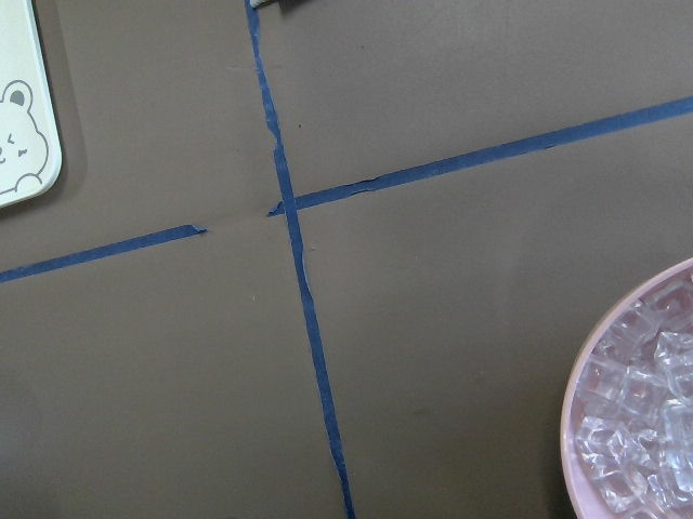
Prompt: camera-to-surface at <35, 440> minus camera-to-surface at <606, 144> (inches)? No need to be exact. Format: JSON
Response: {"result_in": 5}

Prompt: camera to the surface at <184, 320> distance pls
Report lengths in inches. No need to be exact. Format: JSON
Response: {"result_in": 16}

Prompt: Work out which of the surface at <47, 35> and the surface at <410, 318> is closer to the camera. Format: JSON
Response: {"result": "surface at <410, 318>"}

